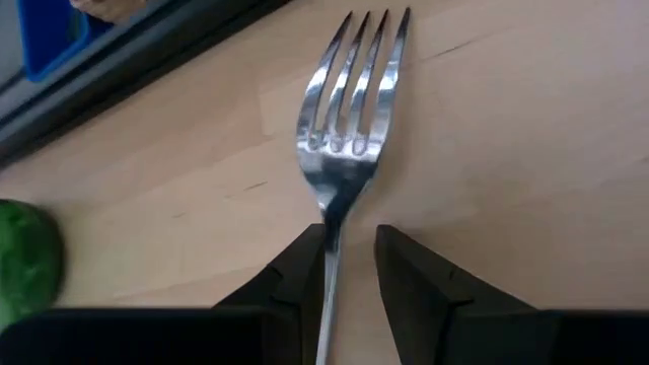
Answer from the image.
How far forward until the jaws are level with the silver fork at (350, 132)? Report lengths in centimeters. 1.3 cm
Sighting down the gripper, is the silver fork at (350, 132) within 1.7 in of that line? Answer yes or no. yes
